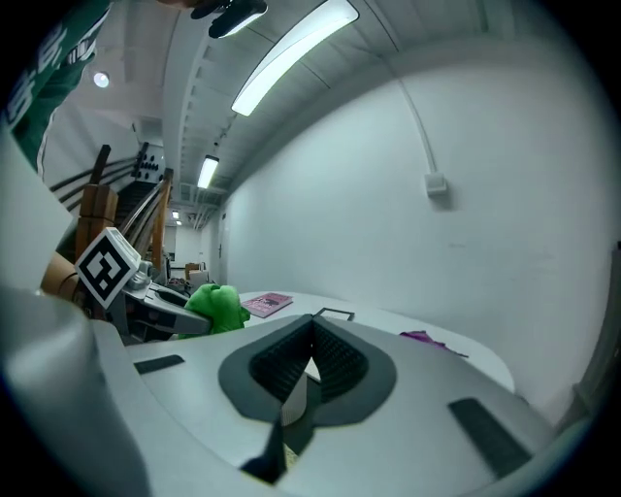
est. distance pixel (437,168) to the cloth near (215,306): 86.3 cm.
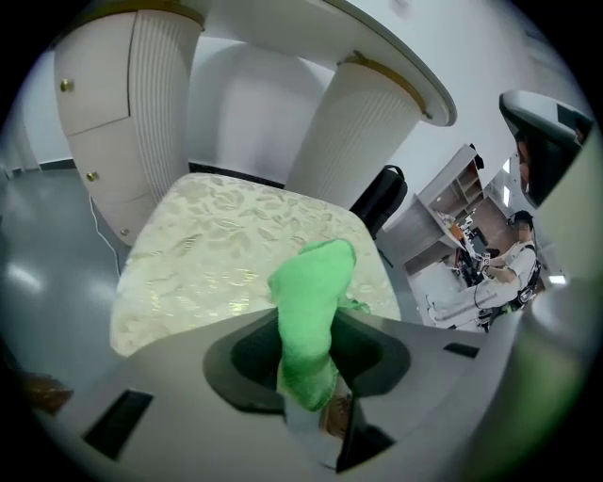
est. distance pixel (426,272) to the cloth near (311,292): 193.9 cm.
